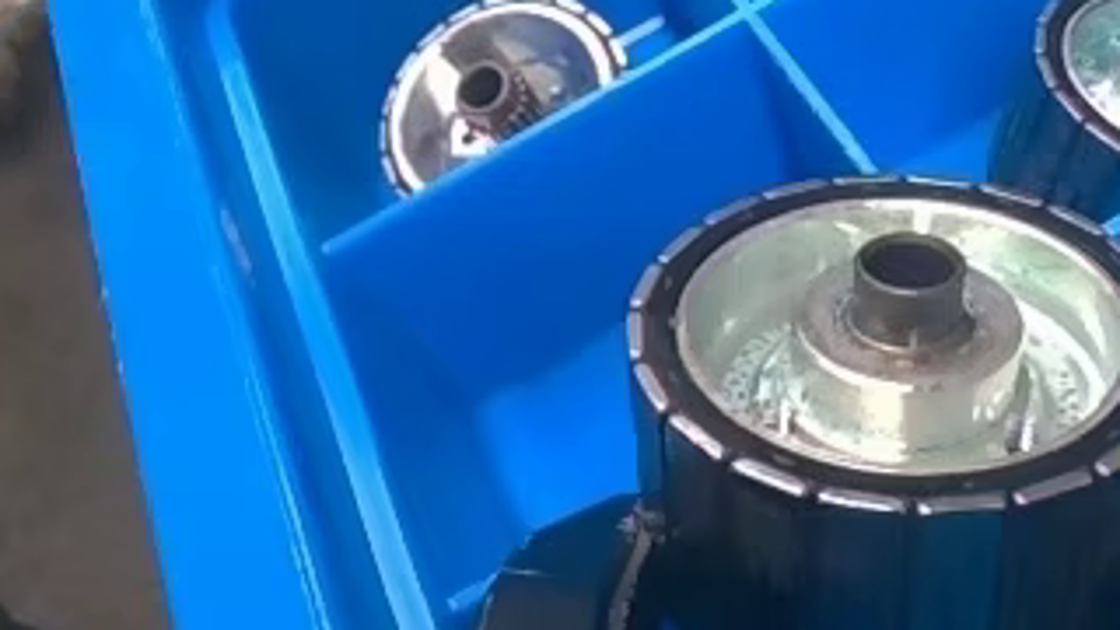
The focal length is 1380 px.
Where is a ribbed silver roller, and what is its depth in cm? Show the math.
Pixel: (505, 61)
Edge pixels: (383, 132), (593, 13)
Span in the image = √((593 - 383)² + (132 - 13)²) = 241 px
True span ≈ 3.1 cm
Depth = focal length · true span / span in the image = 1380 · 3.1 / 241 = 17.8 cm
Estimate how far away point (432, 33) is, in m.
0.177
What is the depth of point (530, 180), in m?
0.156
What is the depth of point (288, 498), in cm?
12.1
